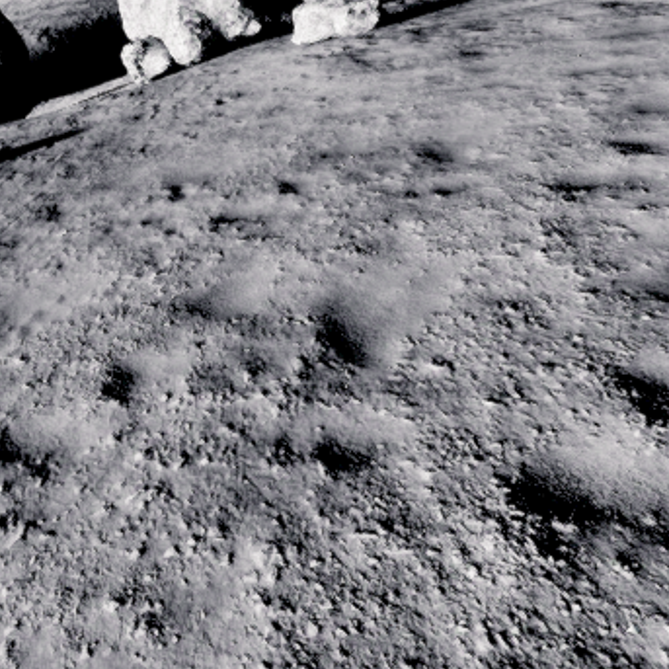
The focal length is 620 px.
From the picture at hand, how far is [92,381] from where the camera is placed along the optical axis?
214 inches

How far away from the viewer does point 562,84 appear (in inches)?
367

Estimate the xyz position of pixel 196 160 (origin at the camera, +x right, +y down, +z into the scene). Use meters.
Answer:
(-2.37, -2.93, 10.88)

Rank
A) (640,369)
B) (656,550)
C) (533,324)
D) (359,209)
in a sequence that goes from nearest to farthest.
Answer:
(656,550) < (640,369) < (533,324) < (359,209)

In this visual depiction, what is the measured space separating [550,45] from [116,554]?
1144 cm

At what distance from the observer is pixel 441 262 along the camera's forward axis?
580 centimetres

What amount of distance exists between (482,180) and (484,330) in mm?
2970

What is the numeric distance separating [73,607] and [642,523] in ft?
10.3

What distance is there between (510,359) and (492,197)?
111 inches

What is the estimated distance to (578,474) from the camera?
137 inches

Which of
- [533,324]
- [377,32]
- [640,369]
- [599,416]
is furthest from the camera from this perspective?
[377,32]

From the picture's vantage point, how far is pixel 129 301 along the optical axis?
21.8 ft

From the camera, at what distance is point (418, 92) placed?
11.1m

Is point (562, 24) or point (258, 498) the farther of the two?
point (562, 24)

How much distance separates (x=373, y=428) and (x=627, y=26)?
1063 cm

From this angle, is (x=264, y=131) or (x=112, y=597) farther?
(x=264, y=131)

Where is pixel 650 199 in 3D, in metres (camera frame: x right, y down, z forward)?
(2.92, -1.23, 5.86)

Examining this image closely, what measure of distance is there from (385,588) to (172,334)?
345cm

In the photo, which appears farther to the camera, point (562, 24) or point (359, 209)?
point (562, 24)

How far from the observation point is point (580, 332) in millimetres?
4504

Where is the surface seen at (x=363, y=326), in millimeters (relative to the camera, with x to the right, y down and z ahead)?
(244, -50, 5217)

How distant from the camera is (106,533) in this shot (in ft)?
12.7

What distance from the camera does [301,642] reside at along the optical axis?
118 inches
